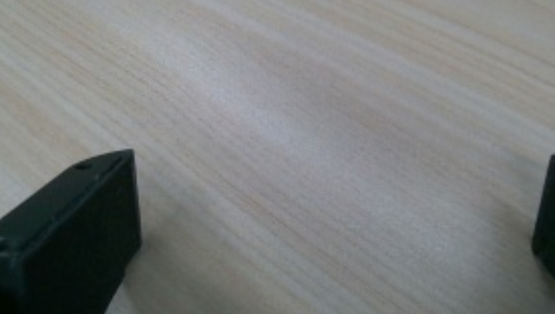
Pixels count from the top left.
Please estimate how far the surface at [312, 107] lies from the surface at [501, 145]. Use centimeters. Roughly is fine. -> ~5 cm
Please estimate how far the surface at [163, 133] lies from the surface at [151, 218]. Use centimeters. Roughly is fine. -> ~2 cm
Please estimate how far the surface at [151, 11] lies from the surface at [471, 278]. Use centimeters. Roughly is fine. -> ~11 cm
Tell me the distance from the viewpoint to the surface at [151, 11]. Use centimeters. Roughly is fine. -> ~13 cm
